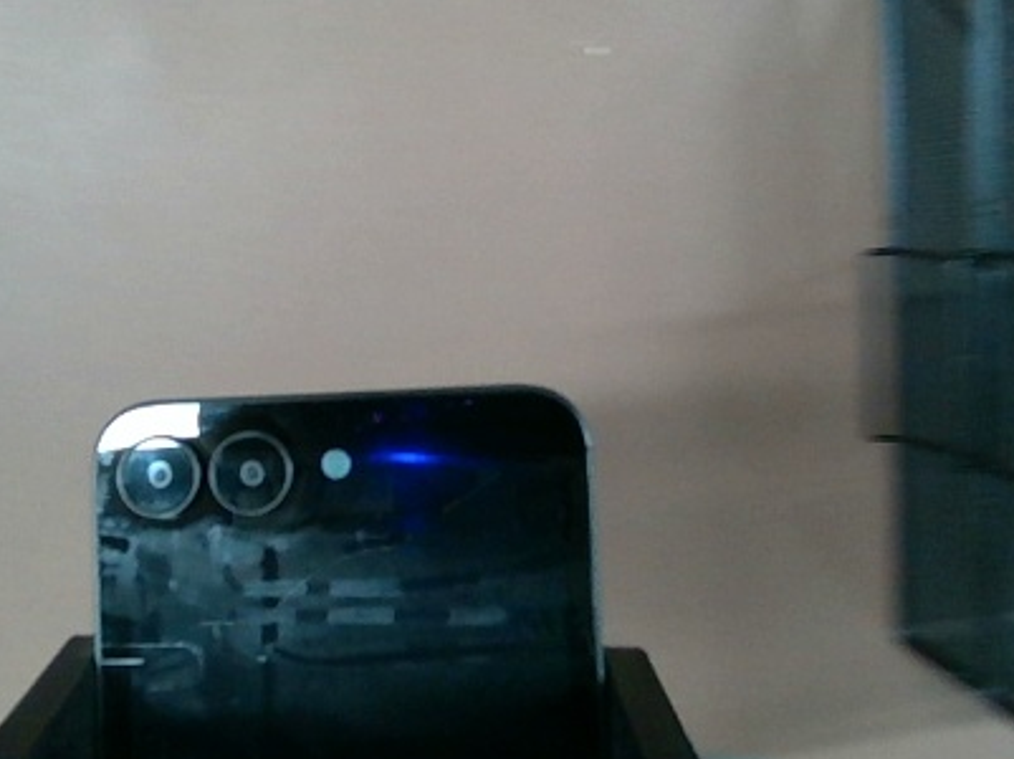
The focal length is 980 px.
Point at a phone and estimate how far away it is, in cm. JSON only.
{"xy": [355, 664], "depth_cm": 14.0}
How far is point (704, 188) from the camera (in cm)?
43.7
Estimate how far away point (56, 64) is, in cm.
38.9
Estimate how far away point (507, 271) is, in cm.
42.6
